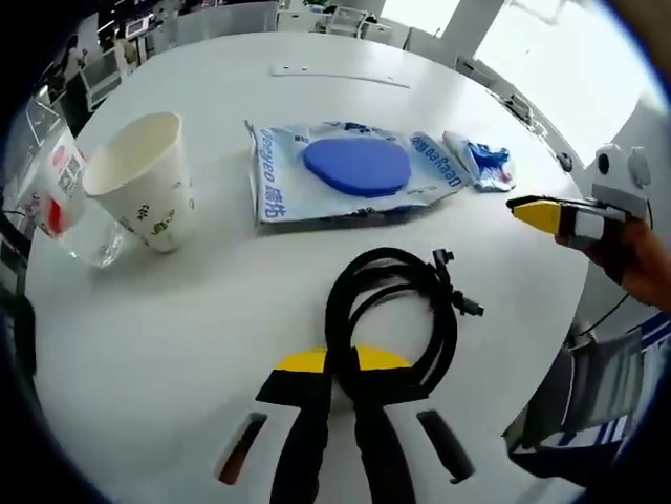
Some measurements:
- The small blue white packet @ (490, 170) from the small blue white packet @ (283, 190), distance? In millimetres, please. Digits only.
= 300
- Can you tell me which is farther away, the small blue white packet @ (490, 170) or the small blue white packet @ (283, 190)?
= small blue white packet @ (490, 170)
